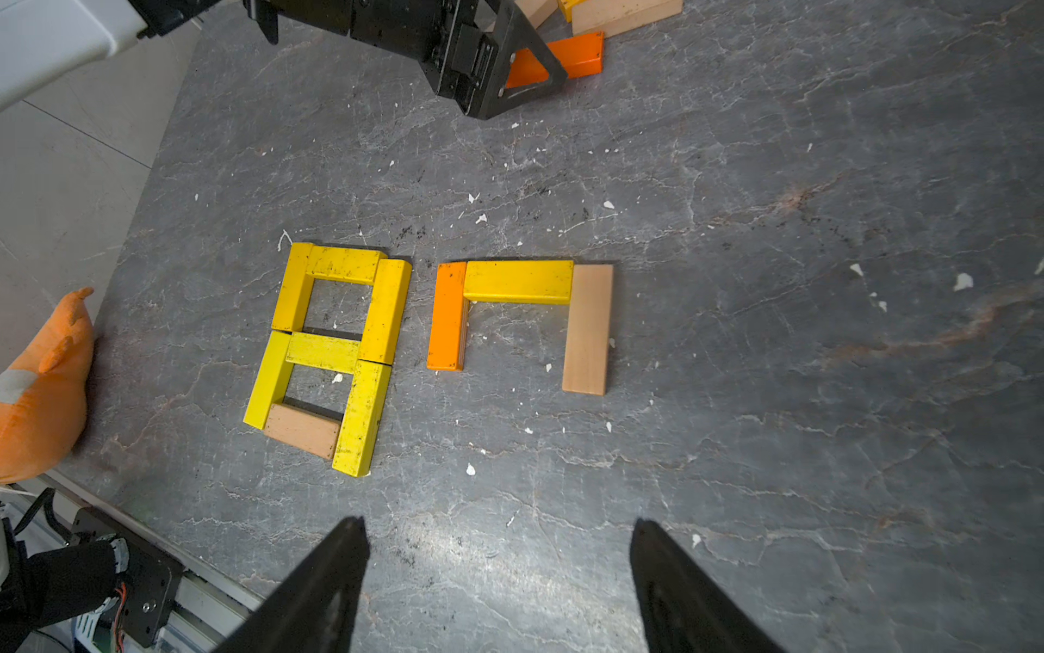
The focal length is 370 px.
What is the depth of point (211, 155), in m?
0.517
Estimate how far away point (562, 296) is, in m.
0.277
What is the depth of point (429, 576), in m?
0.280
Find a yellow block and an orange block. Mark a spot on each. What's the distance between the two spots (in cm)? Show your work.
Yellow block: at (523, 282), depth ≈ 29.1 cm
Orange block: at (451, 305), depth ≈ 31.1 cm
Difference across the image ≈ 6.2 cm
Depth difference = 31.1 - 29.1 = 2.0 cm
Straight-line distance = √(difference across the image² + depth difference²) = √(6.2² + 2.0²) = 6.5 cm
